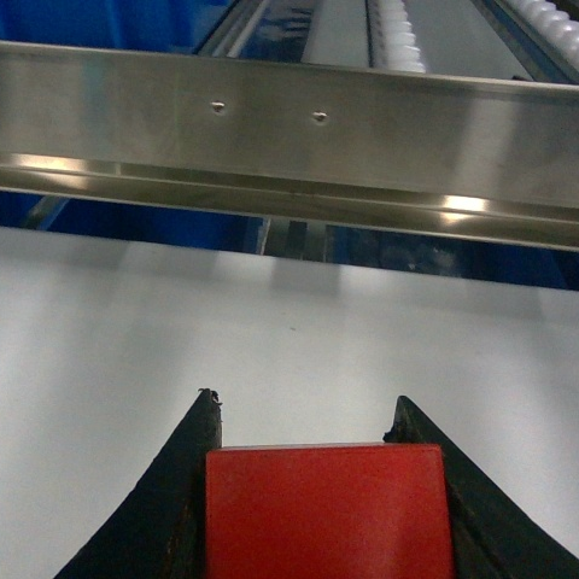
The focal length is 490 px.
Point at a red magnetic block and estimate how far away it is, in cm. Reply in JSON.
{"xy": [346, 512], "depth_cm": 6.5}
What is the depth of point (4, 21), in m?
0.280
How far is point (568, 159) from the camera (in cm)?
27.1
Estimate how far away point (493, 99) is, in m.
0.251
